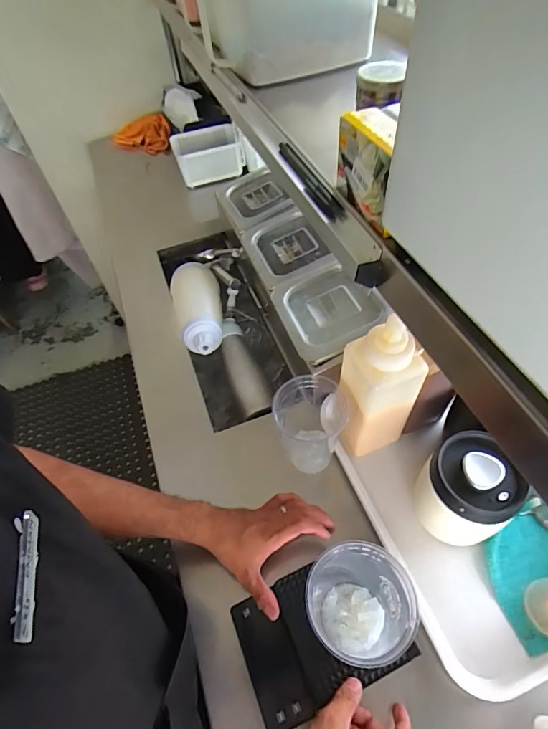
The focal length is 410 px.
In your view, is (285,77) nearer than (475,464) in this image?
No

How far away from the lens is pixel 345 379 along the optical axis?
20.23 inches

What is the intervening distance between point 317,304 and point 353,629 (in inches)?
17.30

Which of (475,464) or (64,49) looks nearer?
(475,464)

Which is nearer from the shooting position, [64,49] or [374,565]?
[374,565]

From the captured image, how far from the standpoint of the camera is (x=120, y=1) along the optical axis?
2.802 ft

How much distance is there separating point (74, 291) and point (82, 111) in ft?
3.07

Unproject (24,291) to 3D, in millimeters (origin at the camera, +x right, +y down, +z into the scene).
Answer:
(-1100, -322, 1820)

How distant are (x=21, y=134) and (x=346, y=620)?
4.452ft

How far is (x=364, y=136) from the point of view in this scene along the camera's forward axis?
1.111 feet

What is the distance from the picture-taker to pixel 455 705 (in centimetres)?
53.0

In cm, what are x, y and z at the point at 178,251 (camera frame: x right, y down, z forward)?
(-21.3, -25.0, 91.5)

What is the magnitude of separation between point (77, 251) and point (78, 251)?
1.1 cm

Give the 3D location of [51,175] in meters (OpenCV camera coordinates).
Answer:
(-0.643, -0.545, 1.192)

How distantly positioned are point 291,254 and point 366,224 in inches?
15.13

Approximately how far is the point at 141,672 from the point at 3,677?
0.481 ft

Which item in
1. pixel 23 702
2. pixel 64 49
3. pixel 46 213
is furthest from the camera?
pixel 46 213

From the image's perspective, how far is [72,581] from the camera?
1.091 feet

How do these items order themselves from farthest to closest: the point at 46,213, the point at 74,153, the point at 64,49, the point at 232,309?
the point at 46,213 → the point at 74,153 → the point at 64,49 → the point at 232,309

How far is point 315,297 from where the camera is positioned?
2.179ft

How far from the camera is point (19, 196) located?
125.5 centimetres

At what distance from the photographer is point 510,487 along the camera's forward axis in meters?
0.45

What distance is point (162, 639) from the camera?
40.6 cm
